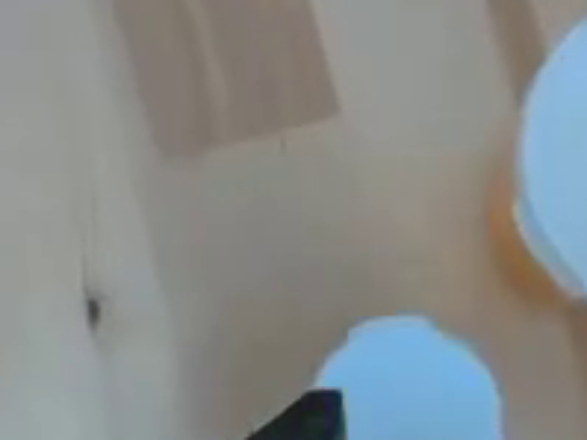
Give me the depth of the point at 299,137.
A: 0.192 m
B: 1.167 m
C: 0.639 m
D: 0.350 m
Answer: A: 0.192 m
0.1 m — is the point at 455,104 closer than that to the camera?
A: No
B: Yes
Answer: A: No
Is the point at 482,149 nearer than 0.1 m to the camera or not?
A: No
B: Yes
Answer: A: No
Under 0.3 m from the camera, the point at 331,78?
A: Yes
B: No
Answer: A: Yes
